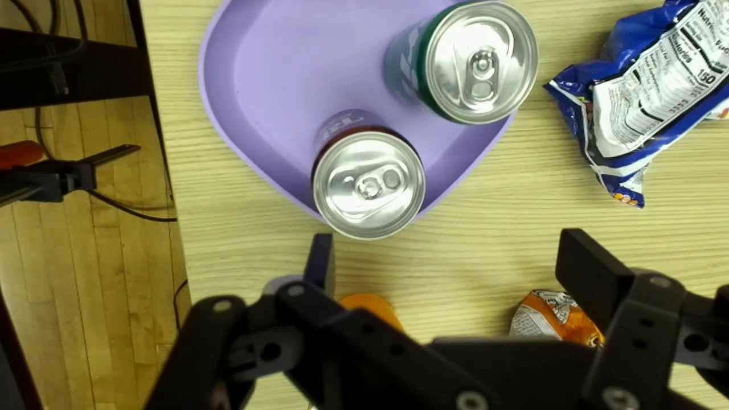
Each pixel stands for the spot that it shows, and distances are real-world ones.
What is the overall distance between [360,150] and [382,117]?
0.113 metres

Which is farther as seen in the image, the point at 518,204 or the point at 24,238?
the point at 24,238

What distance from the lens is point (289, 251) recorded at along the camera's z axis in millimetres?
318

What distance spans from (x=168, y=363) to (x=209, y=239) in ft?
0.757

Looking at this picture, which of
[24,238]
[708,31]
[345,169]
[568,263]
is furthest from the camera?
[24,238]

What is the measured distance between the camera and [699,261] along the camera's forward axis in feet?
1.185

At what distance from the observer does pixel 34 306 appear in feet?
3.542

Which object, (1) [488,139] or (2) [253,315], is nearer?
(2) [253,315]

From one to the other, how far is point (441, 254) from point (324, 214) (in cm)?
16.2

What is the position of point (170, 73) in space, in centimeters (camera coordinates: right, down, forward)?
(-12.9, -8.6, 27.3)

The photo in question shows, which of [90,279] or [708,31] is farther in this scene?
[90,279]

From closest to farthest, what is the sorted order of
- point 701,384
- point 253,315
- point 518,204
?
point 253,315 → point 518,204 → point 701,384

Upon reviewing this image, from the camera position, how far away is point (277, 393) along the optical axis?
13.90 inches

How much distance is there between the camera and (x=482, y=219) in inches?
12.86

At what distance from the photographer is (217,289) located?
1.050 feet

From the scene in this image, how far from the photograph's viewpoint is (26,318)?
3.563 ft

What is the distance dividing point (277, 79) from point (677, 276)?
1.211ft

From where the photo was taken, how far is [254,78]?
10.93 inches

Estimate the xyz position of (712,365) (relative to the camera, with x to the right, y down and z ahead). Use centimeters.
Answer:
(9.4, 4.4, 11.4)

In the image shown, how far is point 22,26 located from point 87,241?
495mm

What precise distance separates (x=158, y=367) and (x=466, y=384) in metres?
1.331

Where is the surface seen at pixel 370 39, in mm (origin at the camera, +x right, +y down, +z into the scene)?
(2, -111, 279)

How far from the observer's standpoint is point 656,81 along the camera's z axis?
0.264 meters
